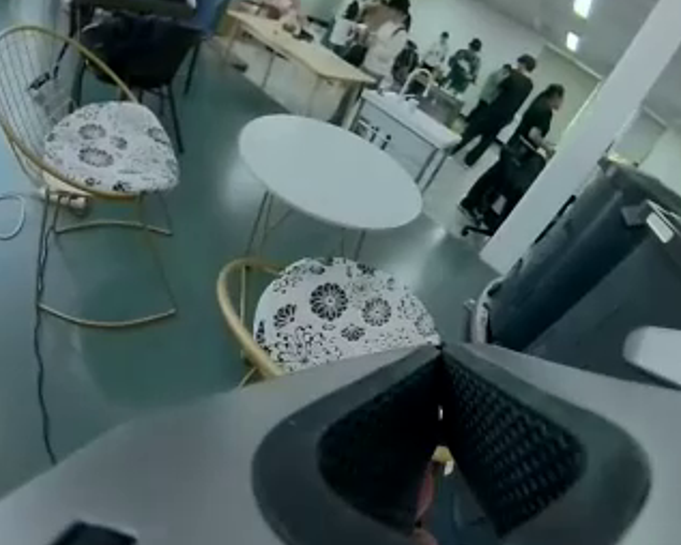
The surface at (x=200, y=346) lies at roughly 114.2 cm from the camera.
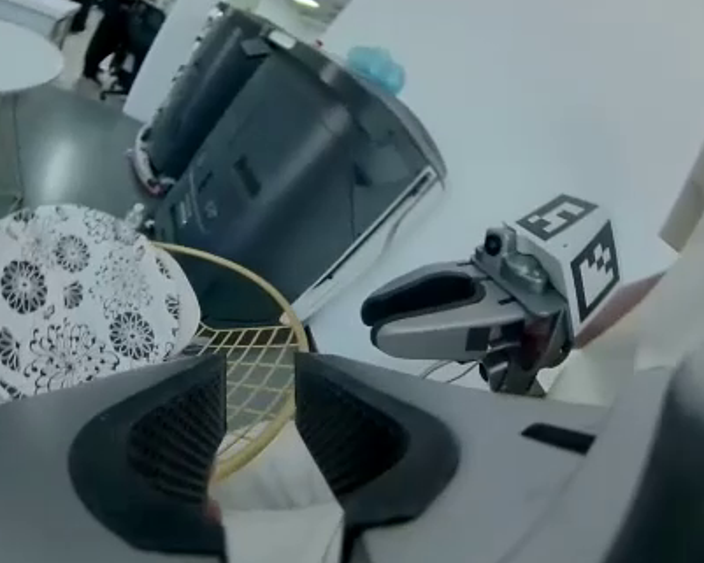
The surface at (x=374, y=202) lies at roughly 68.1 cm from the camera.
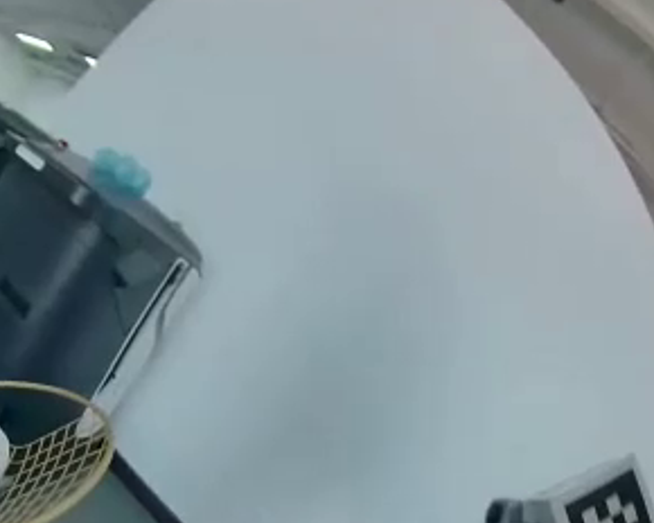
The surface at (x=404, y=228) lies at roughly 128.1 cm from the camera.
